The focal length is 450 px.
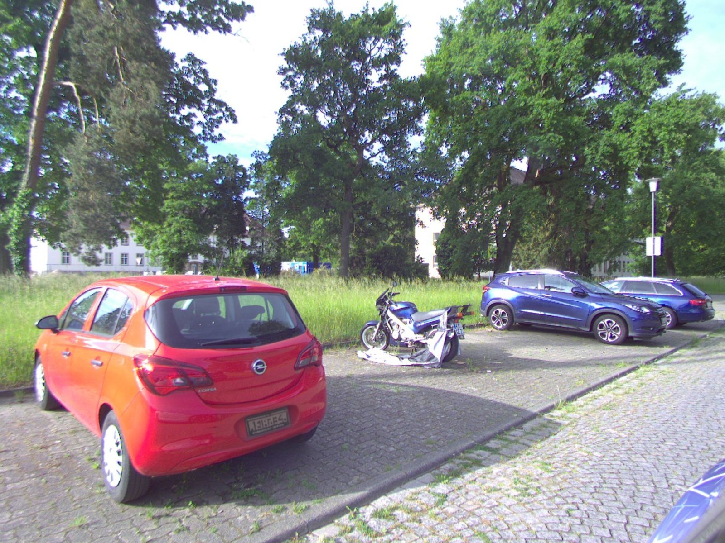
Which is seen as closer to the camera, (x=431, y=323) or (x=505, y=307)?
(x=431, y=323)

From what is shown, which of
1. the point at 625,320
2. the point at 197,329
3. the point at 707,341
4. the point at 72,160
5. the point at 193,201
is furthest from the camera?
the point at 193,201

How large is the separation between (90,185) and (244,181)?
3741 cm

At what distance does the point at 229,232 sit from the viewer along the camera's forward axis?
161 feet

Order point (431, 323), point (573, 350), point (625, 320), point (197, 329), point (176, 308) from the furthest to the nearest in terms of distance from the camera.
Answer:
point (625, 320) > point (573, 350) > point (431, 323) > point (197, 329) > point (176, 308)

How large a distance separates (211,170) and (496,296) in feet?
155

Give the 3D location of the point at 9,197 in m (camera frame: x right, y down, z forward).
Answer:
(-18.25, -3.69, 22.38)

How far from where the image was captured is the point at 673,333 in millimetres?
12126

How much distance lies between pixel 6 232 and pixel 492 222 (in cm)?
2698

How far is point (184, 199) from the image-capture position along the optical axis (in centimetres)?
4744

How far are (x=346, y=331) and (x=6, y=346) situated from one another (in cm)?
568

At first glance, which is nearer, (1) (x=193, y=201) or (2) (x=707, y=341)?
(2) (x=707, y=341)

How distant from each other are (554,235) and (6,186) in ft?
152

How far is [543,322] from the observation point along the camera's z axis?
37.4 feet

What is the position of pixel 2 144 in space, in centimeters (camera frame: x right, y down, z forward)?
(-1732, -588, 2079)

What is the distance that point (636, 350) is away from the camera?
9.42 m

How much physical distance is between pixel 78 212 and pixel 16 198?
4.27 metres

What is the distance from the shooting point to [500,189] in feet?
120

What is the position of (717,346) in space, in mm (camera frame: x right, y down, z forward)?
(7701, 1561, 10150)

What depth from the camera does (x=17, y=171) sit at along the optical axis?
75.5 ft

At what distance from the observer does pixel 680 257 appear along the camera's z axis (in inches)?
2163

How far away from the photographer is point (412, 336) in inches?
305
